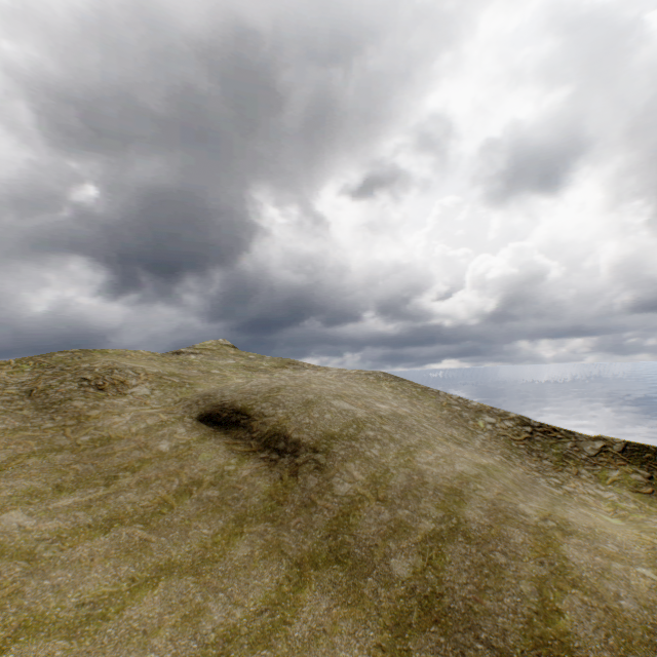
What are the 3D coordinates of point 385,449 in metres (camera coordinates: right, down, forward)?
(2.93, 6.21, 16.91)

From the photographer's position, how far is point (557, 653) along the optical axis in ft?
25.6

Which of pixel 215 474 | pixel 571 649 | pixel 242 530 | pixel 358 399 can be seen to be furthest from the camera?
pixel 358 399

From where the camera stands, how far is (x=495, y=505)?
1305 cm

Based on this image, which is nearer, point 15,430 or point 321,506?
point 321,506

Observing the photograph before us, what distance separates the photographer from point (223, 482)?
14000 mm

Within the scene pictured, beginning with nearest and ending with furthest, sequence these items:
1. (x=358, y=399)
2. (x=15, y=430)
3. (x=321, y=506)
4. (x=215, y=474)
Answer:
(x=321, y=506) < (x=215, y=474) < (x=15, y=430) < (x=358, y=399)

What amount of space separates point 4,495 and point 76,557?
4.64 m

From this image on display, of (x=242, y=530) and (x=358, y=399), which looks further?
(x=358, y=399)

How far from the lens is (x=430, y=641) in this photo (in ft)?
26.9

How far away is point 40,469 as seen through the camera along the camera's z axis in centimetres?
1336

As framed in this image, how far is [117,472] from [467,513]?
14226mm

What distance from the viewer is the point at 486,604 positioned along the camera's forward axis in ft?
29.6

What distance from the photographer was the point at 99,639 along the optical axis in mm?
7309

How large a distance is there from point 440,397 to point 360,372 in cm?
1001

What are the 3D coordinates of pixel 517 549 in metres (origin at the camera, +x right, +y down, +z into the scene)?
(6.20, 7.24, 10.76)

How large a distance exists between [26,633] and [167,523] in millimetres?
4597

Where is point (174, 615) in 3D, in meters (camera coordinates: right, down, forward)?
(-3.91, 7.25, 8.30)

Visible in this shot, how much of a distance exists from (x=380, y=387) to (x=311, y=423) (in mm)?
17795

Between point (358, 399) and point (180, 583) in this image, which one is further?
point (358, 399)

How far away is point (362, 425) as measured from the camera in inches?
741

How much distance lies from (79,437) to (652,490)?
36.5 meters

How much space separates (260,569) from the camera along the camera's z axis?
33.1 ft
